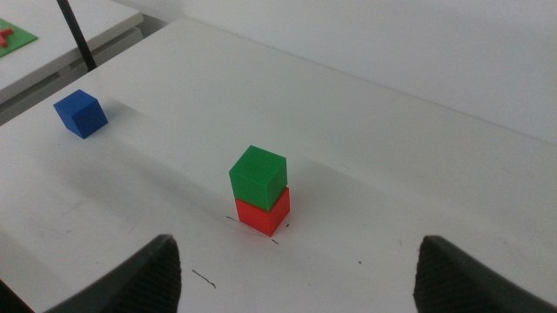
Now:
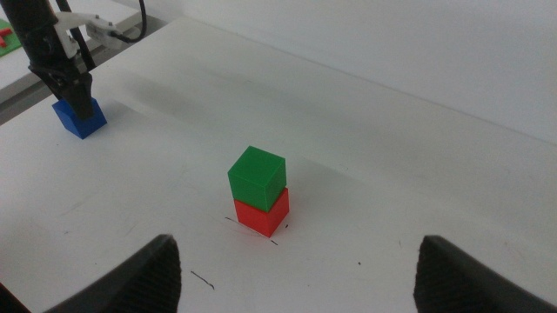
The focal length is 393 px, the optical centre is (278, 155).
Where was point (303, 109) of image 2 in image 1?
[303, 110]
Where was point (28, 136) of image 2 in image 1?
[29, 135]
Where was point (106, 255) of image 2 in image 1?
[107, 254]
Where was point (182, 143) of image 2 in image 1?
[183, 142]
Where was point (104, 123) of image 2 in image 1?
[105, 122]
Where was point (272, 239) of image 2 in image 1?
[273, 238]
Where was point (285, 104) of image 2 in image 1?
[286, 104]
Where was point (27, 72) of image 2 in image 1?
[30, 71]
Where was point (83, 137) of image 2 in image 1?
[84, 137]
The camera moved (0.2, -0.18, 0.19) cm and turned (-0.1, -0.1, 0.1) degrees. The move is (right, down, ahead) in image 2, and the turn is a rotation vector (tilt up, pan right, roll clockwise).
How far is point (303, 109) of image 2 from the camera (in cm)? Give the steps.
Match in image 1: (303, 110)
Lens distortion: small
Without the rotation = (303, 110) rotated by (0.1, 0.1, -0.1) degrees = (304, 109)
Parallax in x = 304 - 303 = 1 px, too small to triangulate
Depth by eye ≈ 67.5 cm
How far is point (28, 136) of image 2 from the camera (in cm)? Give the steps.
Match in image 1: (29, 135)
Lens distortion: small
Without the rotation = (29, 135) rotated by (0.1, 0.1, -0.1) degrees = (30, 135)
Parallax in x = 30 - 28 = 2 px, too small to triangulate
Depth by eye ≈ 65.9 cm
